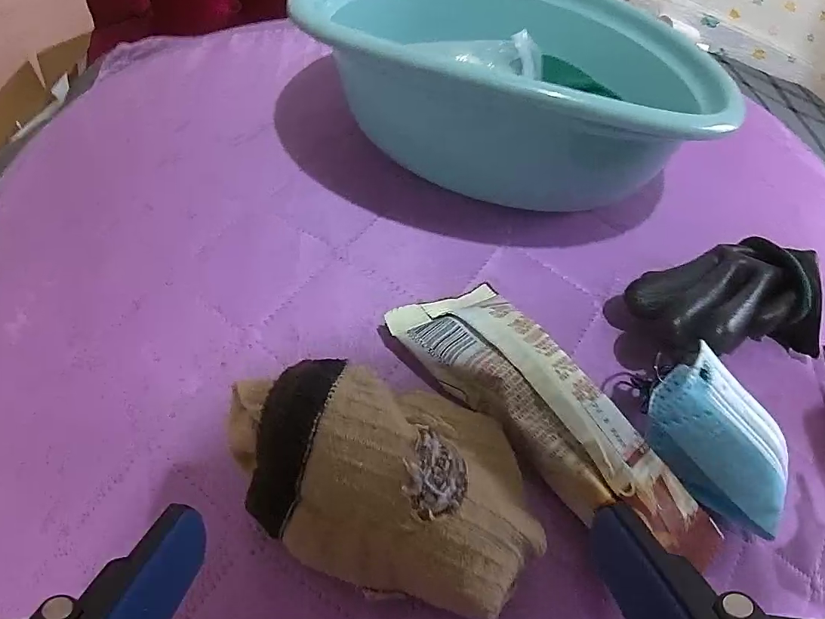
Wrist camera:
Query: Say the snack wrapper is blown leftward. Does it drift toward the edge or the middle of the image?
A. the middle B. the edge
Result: A. the middle
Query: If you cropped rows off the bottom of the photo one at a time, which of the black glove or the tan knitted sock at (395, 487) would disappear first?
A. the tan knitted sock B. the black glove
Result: A. the tan knitted sock
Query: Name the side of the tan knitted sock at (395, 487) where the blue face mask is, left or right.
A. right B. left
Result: A. right
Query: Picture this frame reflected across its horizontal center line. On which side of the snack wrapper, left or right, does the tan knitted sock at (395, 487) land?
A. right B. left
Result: B. left
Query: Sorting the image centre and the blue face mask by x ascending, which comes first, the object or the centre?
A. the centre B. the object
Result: A. the centre
